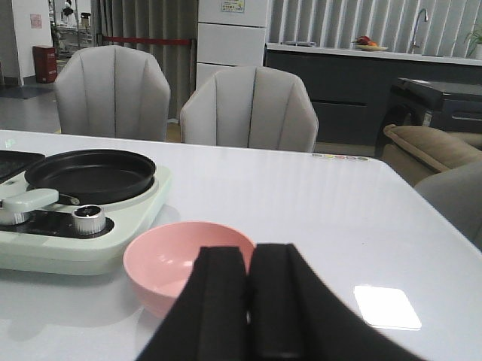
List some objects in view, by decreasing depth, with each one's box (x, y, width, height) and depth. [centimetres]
- beige upholstered chair: [54, 46, 116, 95]; 171.5 cm
- beige upholstered chair: [381, 125, 101, 61]; 143.1 cm
- beige upholstered chair: [180, 66, 138, 86]; 135.8 cm
- brown cushion: [384, 124, 98, 48]; 131.7 cm
- black frying pan: [25, 149, 131, 56]; 54.1 cm
- pink bowl: [124, 221, 131, 96]; 40.2 cm

